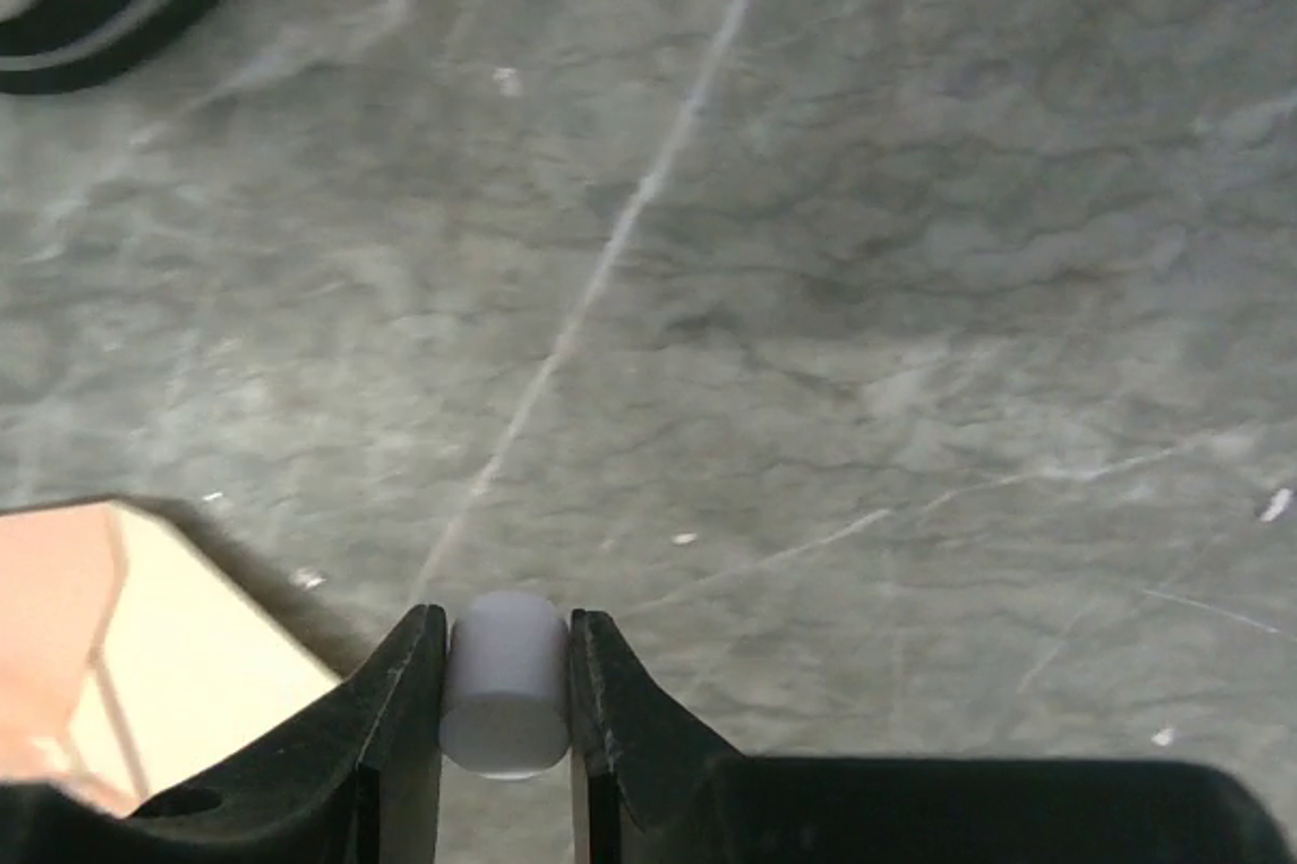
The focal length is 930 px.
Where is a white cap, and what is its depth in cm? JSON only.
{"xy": [504, 689], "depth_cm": 13.0}
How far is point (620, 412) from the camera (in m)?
0.211
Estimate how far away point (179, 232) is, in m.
0.203
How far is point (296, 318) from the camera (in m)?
0.210
